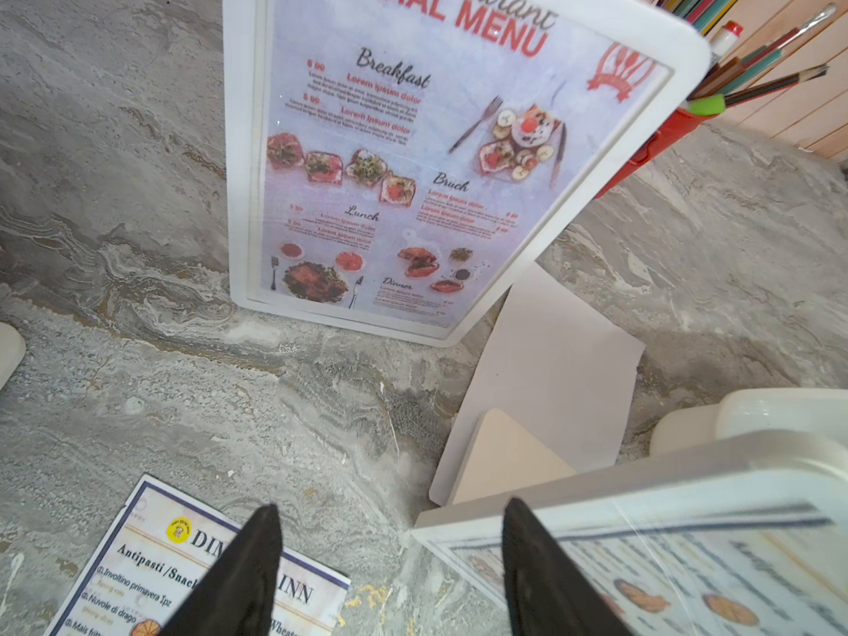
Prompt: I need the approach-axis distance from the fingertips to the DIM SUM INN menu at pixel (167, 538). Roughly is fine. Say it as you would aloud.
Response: seventy-eight millimetres

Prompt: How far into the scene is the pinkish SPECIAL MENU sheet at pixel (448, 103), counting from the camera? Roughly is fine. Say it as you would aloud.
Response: one hundred fifty millimetres

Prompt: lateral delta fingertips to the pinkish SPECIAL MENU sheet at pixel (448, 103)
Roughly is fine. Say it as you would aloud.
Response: right: twenty-two millimetres

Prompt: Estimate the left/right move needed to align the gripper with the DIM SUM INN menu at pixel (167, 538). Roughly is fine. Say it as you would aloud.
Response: left: one hundred twenty-eight millimetres

